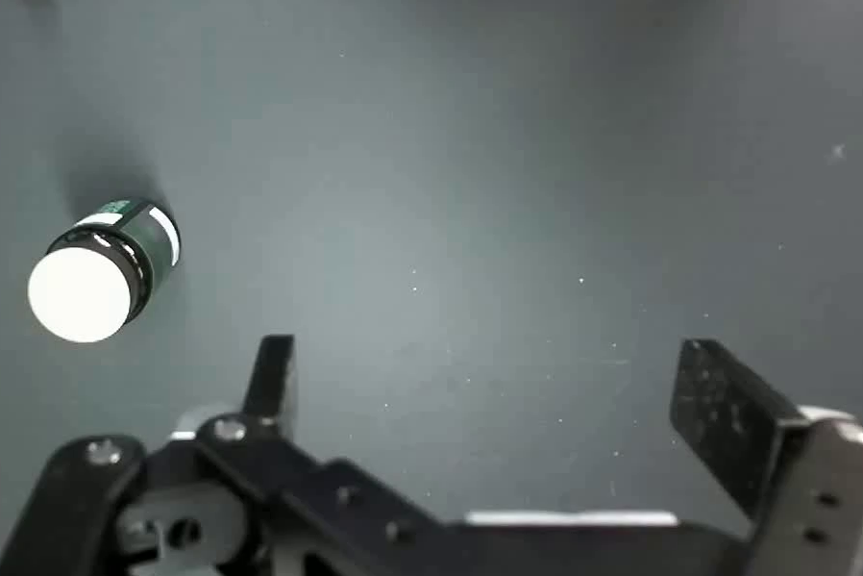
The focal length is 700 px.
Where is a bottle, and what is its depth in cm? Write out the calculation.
Pixel: (123, 251)
Endpoints: (67, 230), (144, 307)
Span in the image = sqrt((144 - 67)**2 + (307 - 230)**2) = 109 px
Actual span ~ 6.0 cm
Distance = focal length * actual span / span in the image = 700 * 6.0 / 109 = 38.5 cm
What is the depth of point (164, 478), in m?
0.111
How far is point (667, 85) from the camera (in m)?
0.472
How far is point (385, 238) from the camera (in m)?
0.499
